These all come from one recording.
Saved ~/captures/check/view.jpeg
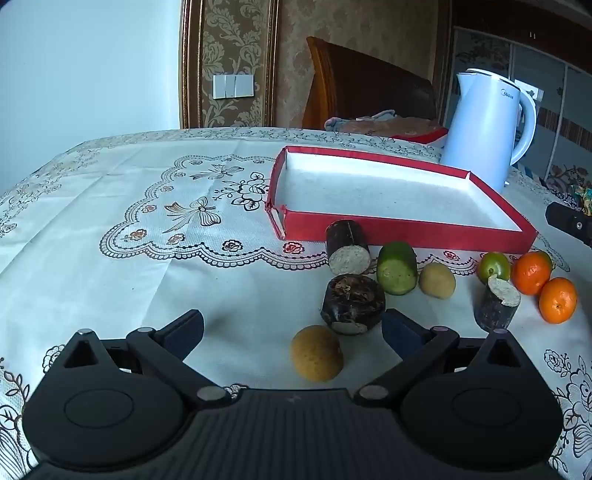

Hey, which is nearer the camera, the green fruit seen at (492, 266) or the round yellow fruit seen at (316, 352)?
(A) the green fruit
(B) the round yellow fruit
(B)
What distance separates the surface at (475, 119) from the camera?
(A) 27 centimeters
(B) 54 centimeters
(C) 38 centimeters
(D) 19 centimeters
(C)
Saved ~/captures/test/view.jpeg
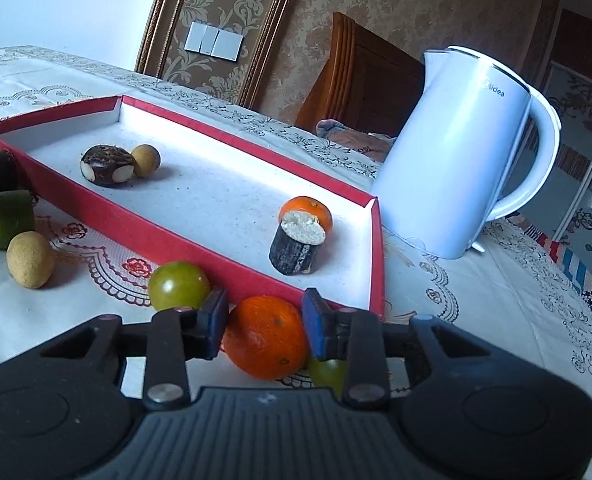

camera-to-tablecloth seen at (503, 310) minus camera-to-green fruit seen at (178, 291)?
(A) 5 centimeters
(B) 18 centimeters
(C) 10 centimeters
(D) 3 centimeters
(B)
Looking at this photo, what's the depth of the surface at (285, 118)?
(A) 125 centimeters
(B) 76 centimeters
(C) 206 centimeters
(A)
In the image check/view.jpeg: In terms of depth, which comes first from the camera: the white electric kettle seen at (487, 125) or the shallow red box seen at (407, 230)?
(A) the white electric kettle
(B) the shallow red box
(B)
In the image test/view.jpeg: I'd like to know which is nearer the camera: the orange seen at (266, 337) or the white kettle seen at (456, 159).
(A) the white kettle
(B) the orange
(B)
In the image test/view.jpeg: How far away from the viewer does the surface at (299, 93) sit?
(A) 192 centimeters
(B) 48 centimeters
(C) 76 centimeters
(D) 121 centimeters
(D)
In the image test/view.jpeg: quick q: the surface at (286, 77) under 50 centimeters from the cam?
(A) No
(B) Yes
(A)
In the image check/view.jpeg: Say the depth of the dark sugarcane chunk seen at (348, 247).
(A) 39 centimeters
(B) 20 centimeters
(B)
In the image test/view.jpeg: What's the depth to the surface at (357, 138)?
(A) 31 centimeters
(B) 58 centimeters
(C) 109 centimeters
(C)
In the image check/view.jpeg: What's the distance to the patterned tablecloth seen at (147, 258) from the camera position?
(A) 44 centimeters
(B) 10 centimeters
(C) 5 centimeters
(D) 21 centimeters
(D)
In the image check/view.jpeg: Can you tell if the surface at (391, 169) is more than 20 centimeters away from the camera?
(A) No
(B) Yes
(B)
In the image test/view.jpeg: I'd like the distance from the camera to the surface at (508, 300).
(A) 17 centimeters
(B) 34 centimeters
(B)
